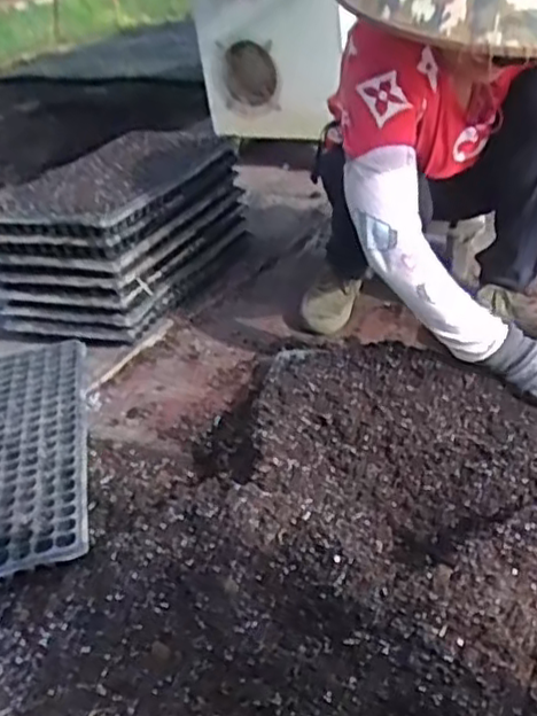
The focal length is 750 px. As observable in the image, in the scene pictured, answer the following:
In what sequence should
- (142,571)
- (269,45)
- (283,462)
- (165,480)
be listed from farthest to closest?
(269,45), (165,480), (283,462), (142,571)

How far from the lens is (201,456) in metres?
1.07

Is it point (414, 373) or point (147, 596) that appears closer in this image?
point (147, 596)

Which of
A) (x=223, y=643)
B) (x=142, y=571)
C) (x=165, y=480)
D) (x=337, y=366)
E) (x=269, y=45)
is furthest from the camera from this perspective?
(x=269, y=45)

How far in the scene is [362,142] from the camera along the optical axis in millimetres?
1155

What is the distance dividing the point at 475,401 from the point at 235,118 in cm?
158.0

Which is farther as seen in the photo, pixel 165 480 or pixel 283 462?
pixel 165 480

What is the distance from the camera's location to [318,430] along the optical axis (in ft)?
3.31

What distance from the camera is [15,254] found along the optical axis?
1.37 m

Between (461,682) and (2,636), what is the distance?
20.51 inches

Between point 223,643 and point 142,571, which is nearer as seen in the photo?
point 223,643

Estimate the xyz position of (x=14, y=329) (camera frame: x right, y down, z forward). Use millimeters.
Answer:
(-481, -51, 1482)

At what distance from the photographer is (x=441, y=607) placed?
72.6 cm

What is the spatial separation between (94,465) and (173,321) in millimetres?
436

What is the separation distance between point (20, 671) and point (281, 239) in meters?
1.34

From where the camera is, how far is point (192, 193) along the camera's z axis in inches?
59.23

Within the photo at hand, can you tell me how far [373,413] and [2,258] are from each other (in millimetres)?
746

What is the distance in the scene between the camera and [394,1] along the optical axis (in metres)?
0.85

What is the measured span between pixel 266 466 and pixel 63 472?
29.6 centimetres

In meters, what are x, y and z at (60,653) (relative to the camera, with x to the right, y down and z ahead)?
(-0.227, 0.324, 0.824)

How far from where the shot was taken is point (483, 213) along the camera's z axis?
4.502 ft

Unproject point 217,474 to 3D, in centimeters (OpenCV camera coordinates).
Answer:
(-6.7, 15.5, 99.3)

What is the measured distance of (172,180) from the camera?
1460mm
